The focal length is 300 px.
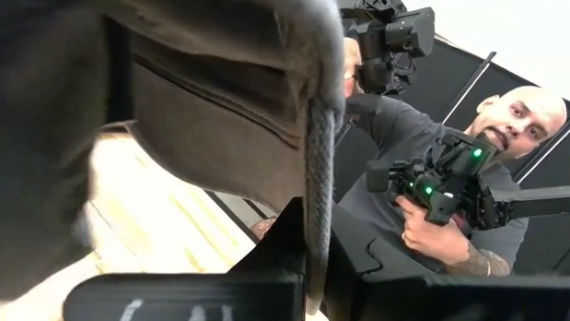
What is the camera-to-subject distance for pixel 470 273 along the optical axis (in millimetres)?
540

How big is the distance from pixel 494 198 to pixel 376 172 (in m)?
0.19

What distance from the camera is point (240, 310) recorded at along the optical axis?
1.40 inches

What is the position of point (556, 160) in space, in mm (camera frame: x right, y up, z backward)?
(1098, 2, -1180)

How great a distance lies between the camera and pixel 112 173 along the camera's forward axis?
1.762 feet

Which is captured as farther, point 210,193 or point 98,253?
point 210,193

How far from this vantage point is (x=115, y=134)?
2.147ft

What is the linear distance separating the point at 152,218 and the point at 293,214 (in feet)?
1.54

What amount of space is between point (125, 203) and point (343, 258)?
508 millimetres

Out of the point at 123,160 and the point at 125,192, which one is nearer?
the point at 125,192

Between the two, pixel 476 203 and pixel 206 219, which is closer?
pixel 476 203

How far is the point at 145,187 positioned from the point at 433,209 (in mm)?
500

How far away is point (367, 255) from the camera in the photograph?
65mm

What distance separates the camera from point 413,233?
1.712 ft

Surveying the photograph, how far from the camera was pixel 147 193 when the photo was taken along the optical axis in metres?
0.55

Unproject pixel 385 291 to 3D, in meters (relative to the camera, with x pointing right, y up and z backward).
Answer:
(0.017, -0.022, -0.049)

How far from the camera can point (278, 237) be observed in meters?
0.07

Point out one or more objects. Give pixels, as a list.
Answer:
- person (395, 136)
